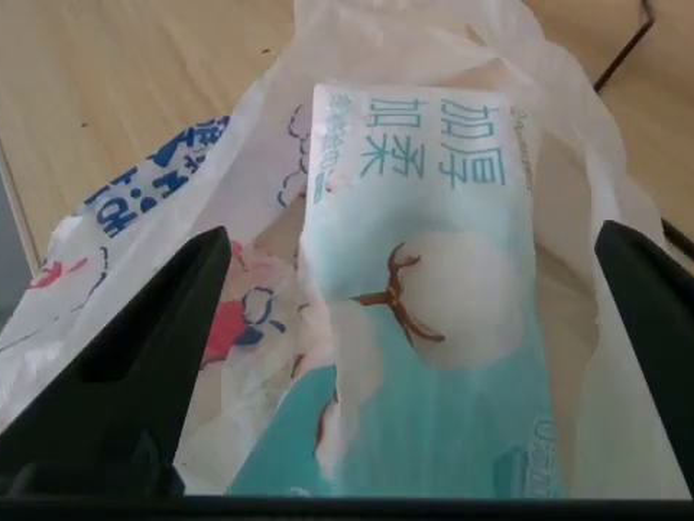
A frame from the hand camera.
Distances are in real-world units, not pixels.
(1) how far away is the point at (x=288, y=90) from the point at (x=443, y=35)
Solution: 8.5 cm
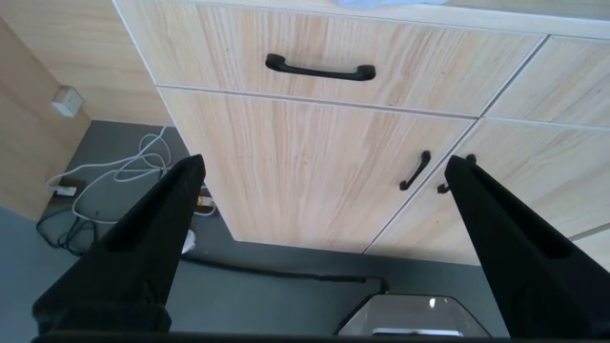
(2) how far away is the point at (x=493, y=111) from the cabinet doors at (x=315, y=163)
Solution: 28.8 cm
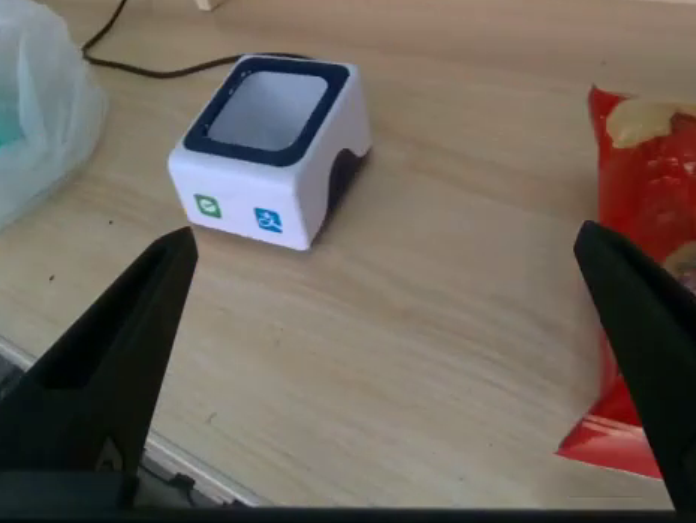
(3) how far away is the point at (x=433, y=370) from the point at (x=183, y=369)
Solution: 13.1 cm
